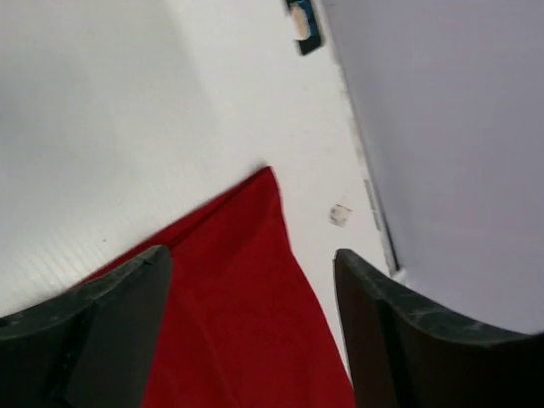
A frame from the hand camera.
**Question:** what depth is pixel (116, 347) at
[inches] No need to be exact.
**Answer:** 4 in

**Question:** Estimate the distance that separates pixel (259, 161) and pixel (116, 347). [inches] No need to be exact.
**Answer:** 9 in

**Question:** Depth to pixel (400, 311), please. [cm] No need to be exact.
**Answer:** 8 cm

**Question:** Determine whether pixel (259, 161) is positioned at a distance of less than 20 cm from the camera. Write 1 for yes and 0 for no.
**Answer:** 0

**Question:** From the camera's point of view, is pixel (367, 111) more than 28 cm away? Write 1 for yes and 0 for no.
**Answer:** 1

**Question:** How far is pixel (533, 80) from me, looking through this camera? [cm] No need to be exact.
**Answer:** 29 cm

